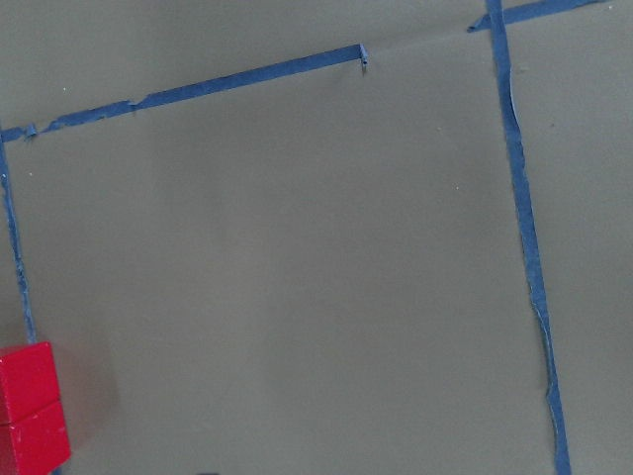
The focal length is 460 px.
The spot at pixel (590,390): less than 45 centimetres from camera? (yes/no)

yes

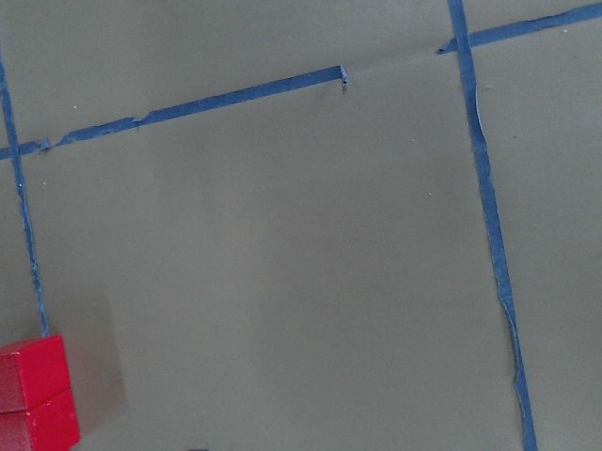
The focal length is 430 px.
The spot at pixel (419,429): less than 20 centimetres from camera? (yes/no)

no

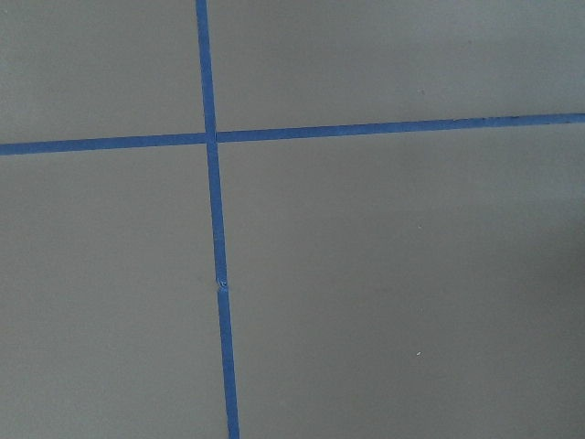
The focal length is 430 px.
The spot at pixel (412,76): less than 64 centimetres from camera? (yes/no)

yes

